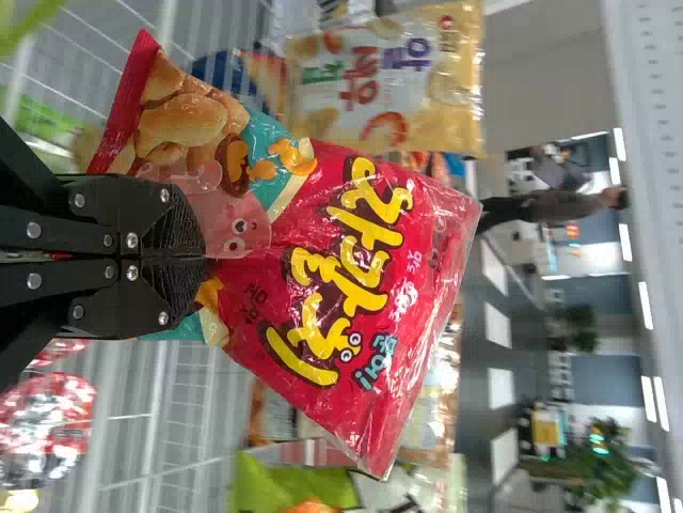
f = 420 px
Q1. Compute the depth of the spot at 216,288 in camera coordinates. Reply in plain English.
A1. From the viewpoint of this photo, the spot at 216,288 is 18.9 centimetres away.

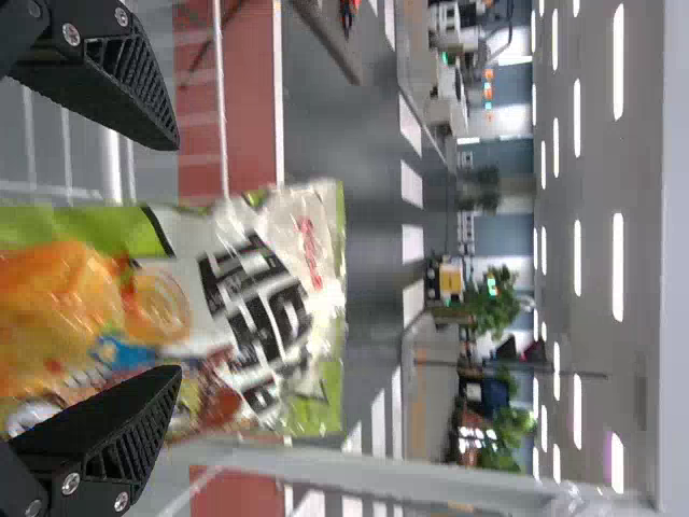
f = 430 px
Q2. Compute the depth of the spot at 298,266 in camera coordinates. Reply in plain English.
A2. From the viewpoint of this photo, the spot at 298,266 is 24.9 centimetres away.

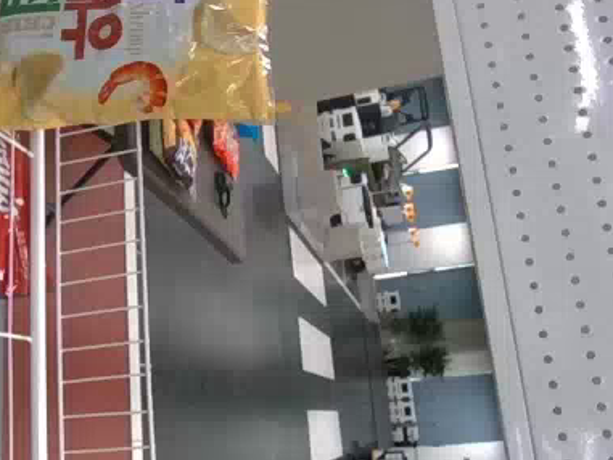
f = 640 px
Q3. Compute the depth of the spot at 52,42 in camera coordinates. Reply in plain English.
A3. From the viewpoint of this photo, the spot at 52,42 is 45.3 centimetres away.

